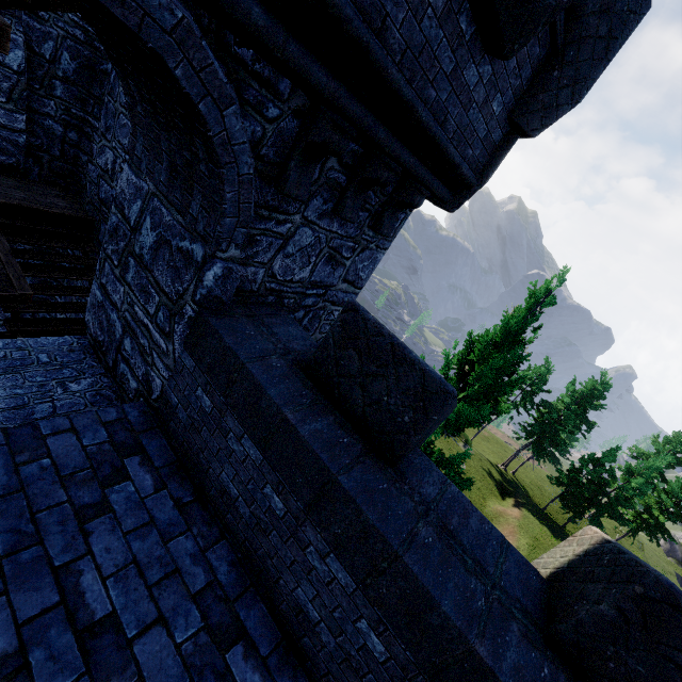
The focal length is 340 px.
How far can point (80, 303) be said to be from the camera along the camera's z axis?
295 inches

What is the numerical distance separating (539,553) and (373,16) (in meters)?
31.6

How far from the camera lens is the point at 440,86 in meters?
3.39

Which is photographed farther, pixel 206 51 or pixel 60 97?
pixel 60 97

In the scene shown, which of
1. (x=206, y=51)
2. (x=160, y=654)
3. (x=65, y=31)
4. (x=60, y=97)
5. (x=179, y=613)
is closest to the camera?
(x=206, y=51)

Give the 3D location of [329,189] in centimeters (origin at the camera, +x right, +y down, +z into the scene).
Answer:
(-13, -178, 399)

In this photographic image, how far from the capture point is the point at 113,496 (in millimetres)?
3361

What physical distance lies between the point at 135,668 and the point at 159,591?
50 cm

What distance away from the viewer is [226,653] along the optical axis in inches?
114

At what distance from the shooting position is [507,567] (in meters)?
2.97

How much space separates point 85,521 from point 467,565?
3364 millimetres

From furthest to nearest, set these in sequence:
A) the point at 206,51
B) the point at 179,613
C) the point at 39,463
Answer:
the point at 39,463 > the point at 179,613 > the point at 206,51

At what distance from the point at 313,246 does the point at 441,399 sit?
2.66m

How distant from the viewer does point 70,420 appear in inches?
148

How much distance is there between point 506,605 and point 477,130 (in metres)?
5.08

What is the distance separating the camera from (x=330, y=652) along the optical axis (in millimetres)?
2932

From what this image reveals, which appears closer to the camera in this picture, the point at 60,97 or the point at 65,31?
the point at 65,31

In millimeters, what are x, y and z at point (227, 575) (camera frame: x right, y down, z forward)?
(-1110, 2297, 3334)

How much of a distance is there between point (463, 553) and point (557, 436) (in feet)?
119

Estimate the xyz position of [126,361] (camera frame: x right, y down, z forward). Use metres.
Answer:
(-2.89, 0.28, 4.59)

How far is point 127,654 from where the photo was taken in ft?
8.48

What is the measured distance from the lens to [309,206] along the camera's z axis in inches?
156

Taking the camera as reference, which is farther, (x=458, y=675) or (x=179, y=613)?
(x=179, y=613)
